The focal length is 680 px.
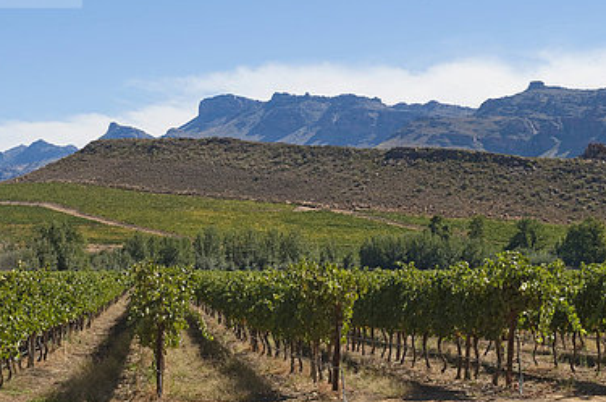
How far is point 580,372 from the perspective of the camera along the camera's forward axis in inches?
1219

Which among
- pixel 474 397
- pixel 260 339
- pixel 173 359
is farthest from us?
pixel 260 339

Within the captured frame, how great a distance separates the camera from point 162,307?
27.5 m

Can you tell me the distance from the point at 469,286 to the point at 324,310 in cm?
615

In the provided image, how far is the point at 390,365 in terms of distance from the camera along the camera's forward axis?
33.7 meters

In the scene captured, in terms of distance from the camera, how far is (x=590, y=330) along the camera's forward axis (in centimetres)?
2905

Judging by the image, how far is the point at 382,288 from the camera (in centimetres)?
3685

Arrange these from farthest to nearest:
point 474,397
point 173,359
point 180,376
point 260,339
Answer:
point 260,339 → point 173,359 → point 180,376 → point 474,397

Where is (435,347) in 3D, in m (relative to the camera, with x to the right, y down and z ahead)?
(8.11, 9.02, 41.05)

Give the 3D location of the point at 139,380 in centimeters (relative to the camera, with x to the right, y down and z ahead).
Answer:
(-725, 801, 3029)

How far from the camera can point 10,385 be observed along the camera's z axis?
30.1 metres

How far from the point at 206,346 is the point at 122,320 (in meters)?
20.6

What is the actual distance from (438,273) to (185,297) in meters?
12.4

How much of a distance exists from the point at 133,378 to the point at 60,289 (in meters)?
13.2

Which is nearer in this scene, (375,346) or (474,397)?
(474,397)

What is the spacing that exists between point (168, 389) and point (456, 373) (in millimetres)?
13135

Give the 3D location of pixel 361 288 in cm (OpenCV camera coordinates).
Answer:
(252, 378, 2907)

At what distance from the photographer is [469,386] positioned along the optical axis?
89.5ft

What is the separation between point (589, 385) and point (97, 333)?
126 ft

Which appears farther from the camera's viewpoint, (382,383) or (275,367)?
(275,367)

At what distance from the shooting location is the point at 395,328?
34.7 meters

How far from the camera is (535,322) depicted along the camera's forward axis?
26446mm

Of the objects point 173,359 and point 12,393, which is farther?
point 173,359
